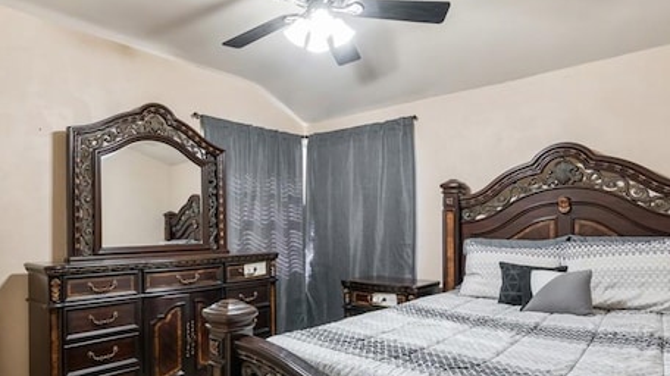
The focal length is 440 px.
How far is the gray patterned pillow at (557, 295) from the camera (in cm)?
234.6
